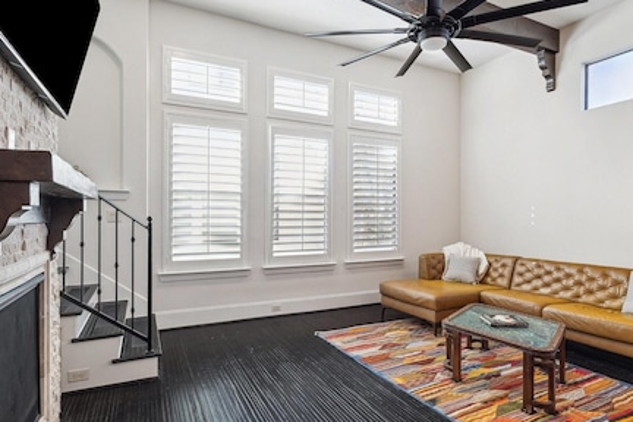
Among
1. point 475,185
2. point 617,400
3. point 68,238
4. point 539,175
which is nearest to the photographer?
point 617,400

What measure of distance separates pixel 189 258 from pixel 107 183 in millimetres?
1154

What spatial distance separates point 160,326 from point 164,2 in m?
3.57

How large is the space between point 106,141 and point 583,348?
532cm

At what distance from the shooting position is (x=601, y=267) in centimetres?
395

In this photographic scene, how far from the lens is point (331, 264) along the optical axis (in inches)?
207

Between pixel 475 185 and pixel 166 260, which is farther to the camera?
pixel 475 185

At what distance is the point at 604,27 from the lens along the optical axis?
441cm

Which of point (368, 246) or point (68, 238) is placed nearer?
point (68, 238)

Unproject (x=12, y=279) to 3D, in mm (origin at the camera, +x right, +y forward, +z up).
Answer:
(-1323, 1721, -300)

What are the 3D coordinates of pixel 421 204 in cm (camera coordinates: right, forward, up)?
(164, 599, 10)

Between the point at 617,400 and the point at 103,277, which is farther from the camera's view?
the point at 103,277

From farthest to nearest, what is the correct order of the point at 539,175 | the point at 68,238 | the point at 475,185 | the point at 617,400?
the point at 475,185, the point at 539,175, the point at 68,238, the point at 617,400

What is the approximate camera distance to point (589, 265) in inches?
160

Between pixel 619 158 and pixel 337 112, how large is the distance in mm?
3351

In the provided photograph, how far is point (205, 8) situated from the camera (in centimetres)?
452

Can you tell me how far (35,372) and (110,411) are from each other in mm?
641

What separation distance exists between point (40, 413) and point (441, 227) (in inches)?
212

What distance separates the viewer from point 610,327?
3123 millimetres

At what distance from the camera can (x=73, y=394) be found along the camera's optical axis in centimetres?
282

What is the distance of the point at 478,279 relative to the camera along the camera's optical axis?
4896 mm

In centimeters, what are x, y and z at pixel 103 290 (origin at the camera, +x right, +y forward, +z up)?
(-220, 405, -83)

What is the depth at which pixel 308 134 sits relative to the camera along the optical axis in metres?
5.15
